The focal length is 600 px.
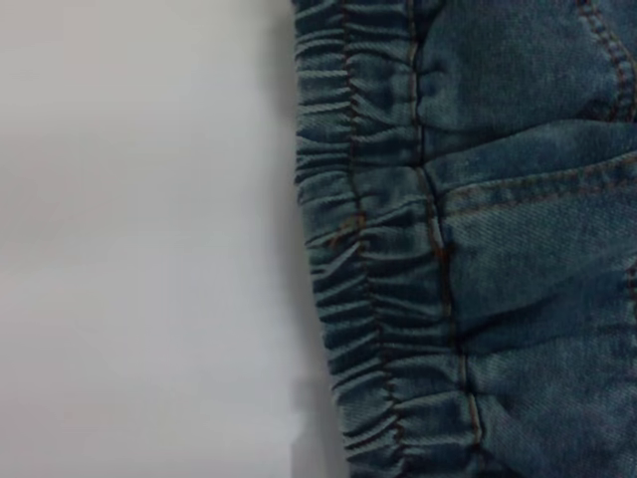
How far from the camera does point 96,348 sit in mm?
219

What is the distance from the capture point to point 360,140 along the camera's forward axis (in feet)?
0.74

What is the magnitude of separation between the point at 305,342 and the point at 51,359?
9.1cm

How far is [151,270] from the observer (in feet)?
0.73

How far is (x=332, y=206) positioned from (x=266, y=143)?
0.04 meters

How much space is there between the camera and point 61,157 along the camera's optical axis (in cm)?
22.9

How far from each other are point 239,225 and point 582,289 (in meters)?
0.12

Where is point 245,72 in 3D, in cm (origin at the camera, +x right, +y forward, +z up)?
(-2.5, 23.1, 6.4)

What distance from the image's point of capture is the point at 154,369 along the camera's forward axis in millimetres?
218

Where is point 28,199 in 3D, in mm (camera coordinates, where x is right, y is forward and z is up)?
(-105, 227, 16)

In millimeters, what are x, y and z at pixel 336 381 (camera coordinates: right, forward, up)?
(9, 212, -49)

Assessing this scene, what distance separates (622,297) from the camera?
0.21 metres

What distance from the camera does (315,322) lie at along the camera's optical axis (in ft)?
0.72

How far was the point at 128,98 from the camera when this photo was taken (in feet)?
0.76

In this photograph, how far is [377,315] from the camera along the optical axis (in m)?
0.21

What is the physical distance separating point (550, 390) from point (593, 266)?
45 mm

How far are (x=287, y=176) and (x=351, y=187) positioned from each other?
25mm

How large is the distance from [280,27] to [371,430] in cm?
15.3
